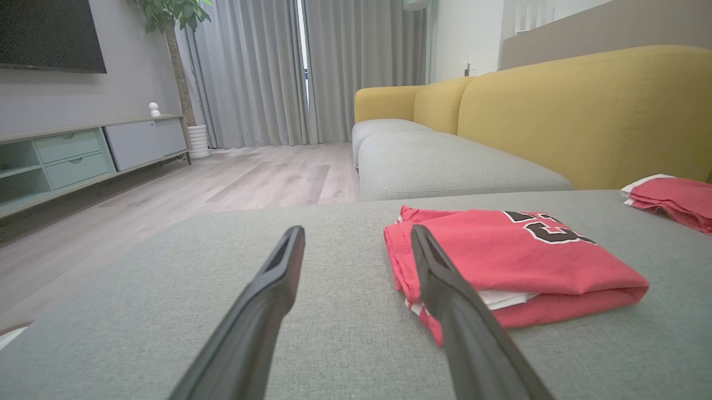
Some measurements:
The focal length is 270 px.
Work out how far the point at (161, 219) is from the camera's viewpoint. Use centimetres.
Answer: Around 145.9 cm.
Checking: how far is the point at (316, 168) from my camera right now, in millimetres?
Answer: That's 2392 mm.
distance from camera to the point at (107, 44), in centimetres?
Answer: 213.5 cm, roughly.
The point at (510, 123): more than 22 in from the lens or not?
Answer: Yes
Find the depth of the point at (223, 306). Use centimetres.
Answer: Roughly 26.1 cm from the viewpoint.
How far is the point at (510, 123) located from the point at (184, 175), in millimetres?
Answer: Roughly 2471 mm.
